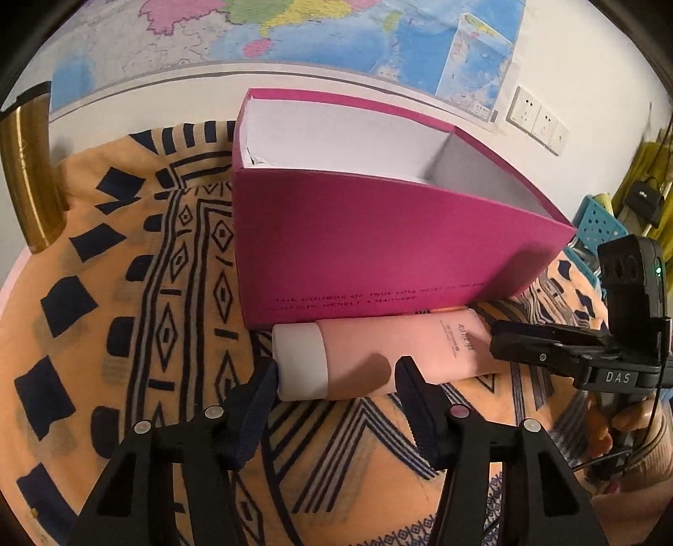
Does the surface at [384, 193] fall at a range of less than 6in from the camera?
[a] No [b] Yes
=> [b] Yes
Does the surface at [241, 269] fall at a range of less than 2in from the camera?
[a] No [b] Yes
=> [a] No
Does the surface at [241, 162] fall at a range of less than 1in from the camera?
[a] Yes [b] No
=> [b] No
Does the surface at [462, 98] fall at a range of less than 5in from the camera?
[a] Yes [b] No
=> [b] No
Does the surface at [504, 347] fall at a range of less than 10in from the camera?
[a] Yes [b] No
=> [a] Yes
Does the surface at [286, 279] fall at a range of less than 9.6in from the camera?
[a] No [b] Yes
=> [b] Yes
